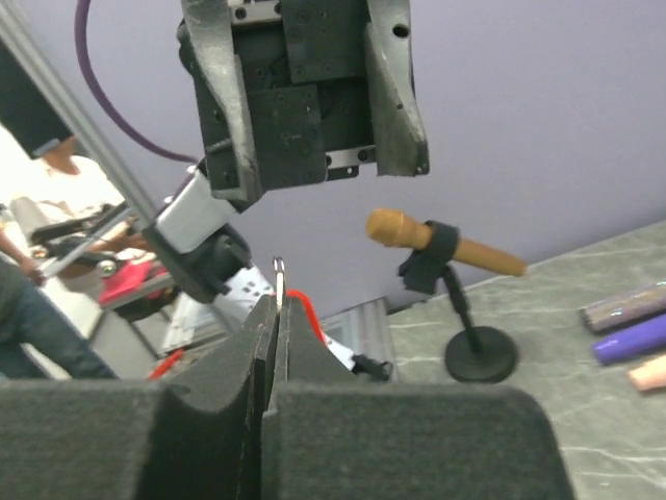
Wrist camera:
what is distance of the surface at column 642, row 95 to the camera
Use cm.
72.2 cm
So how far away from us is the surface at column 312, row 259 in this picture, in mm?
862 mm
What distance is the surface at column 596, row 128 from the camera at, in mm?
746 mm
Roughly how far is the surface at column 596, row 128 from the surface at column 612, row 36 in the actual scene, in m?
0.135 m
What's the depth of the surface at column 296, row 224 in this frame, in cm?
81.8 cm
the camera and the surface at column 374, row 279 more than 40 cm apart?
yes
